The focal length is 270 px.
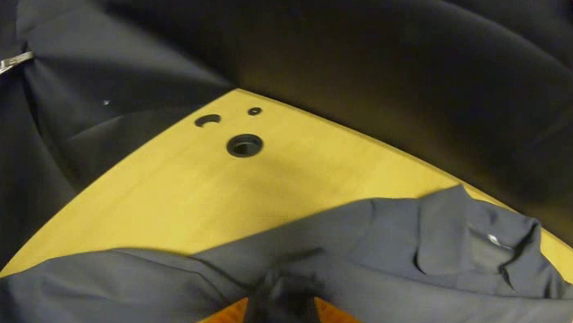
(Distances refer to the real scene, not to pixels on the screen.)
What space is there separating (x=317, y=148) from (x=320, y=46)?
0.169m

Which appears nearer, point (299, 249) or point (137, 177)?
point (299, 249)

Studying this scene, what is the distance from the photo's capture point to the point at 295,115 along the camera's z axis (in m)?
0.462

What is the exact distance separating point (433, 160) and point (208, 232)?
1.108 ft

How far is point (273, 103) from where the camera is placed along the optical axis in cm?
49.5

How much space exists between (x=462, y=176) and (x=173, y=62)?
0.578m

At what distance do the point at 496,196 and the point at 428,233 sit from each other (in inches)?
6.92

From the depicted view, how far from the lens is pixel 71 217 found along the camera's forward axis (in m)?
0.270

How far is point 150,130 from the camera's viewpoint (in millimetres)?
620

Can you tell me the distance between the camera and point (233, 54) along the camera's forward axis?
410 millimetres

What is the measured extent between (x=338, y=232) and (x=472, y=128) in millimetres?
218

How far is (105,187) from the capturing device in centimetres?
31.8

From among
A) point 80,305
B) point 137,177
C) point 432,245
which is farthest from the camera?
point 137,177

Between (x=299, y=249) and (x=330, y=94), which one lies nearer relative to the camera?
(x=299, y=249)

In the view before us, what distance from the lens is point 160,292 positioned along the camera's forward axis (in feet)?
0.655

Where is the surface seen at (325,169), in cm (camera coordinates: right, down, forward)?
(5.5, 1.2, 35.7)

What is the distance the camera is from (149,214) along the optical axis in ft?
0.934

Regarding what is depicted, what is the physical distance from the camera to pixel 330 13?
242mm

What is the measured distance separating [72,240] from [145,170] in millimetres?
159

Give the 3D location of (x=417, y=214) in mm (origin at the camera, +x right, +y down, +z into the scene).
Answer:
(159, 69, 282)

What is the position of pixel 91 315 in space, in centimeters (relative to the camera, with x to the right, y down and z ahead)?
(-19.9, 16.9, 16.3)

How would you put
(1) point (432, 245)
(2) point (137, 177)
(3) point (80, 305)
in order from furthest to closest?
(2) point (137, 177) > (1) point (432, 245) > (3) point (80, 305)

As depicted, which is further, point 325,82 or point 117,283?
point 325,82
